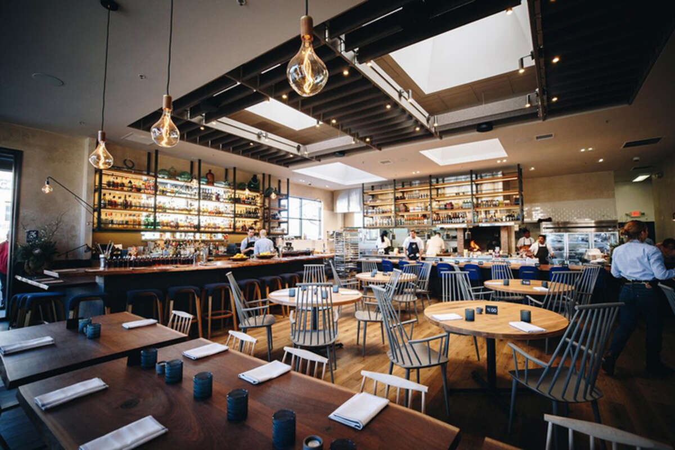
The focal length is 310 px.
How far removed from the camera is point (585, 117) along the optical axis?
5273 millimetres

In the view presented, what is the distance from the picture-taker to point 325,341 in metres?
3.16

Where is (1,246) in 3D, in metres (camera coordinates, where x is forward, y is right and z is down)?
(5.75, -6.26, 0.40)

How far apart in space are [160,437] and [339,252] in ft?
33.1

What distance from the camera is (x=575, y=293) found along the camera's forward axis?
413 centimetres

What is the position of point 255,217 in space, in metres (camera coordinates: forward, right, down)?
(9.90, -2.65, -0.24)

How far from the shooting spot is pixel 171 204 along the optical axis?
8.01 meters

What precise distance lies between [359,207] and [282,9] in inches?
410

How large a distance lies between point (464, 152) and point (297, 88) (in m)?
7.68

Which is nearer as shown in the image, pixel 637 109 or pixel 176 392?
pixel 176 392

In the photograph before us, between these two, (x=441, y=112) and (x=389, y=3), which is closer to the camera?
(x=389, y=3)

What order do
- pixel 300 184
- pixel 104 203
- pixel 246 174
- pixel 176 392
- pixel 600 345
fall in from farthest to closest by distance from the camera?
pixel 300 184 → pixel 246 174 → pixel 104 203 → pixel 600 345 → pixel 176 392

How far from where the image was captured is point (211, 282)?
17.6 ft

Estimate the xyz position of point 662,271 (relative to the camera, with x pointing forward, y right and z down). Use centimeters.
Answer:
(330, 349, 50)

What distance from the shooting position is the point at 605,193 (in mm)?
9570

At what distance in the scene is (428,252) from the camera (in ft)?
30.5

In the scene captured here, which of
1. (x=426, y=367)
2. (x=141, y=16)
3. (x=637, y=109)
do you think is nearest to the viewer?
(x=426, y=367)

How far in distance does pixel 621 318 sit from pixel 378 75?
4271mm

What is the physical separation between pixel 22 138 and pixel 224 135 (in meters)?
3.65

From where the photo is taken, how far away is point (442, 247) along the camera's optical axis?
9.43 m

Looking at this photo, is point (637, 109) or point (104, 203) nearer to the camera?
point (637, 109)

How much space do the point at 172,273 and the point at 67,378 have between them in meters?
3.41

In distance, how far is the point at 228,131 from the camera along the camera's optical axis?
6.26 m
